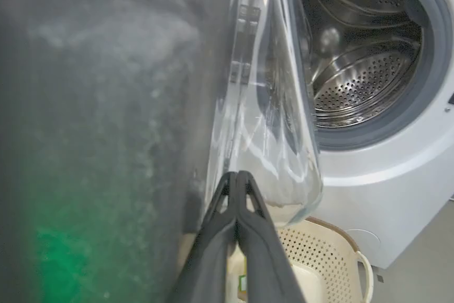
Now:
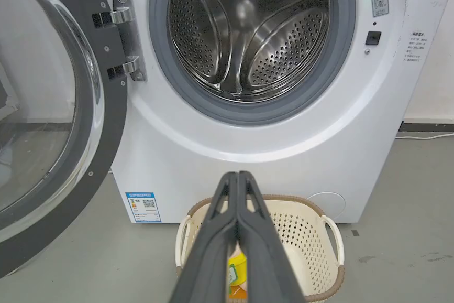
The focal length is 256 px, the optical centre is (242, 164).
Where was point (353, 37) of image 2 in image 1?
[438, 92]
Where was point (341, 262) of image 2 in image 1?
[368, 301]
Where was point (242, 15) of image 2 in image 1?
[325, 42]
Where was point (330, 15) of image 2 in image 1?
[419, 66]
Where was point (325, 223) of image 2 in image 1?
[359, 260]
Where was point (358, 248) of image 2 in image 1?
[382, 294]
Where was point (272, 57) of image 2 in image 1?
[341, 87]
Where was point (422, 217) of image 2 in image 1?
[452, 284]
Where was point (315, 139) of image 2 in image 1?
[370, 176]
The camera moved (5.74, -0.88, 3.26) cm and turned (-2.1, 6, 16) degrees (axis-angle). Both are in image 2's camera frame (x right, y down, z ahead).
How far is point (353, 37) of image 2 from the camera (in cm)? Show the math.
In image 1: (438, 92)
Lens distortion: too large to triangulate
Estimated depth ~ 42.7 cm
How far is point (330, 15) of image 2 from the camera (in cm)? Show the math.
In image 1: (419, 66)
Lens distortion: too large to triangulate
Estimated depth ~ 41.7 cm
